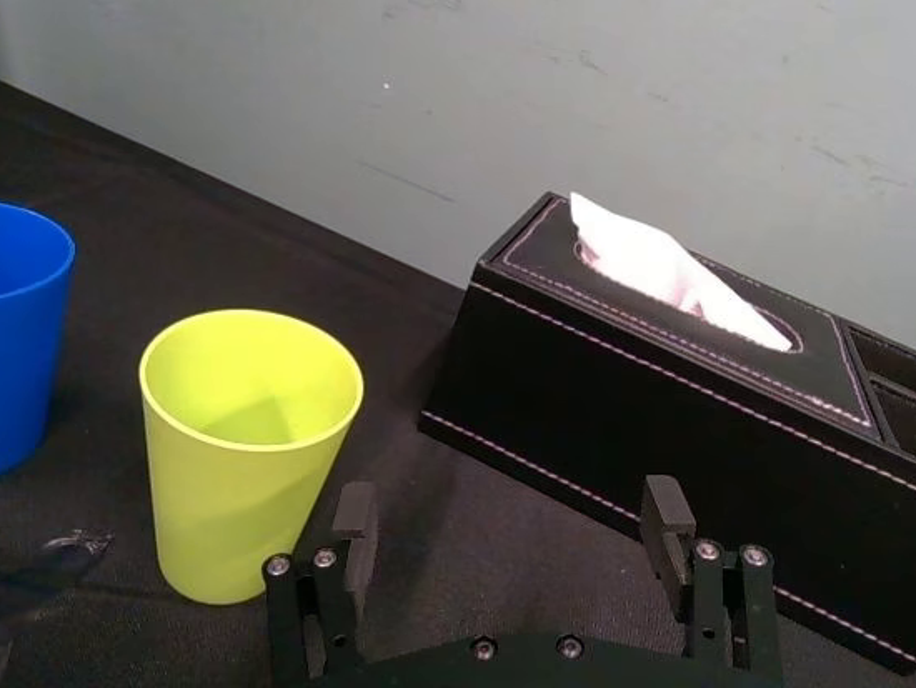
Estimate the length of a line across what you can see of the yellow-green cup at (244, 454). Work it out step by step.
Actual size: about 5.5 cm
Edge pixels: (148, 464), (340, 446)
Size in pixels = sqrt((340 - 148)^2 + (464 - 446)^2) = 193 px
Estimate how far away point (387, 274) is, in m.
0.43
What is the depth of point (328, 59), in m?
0.69
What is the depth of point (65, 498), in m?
0.23
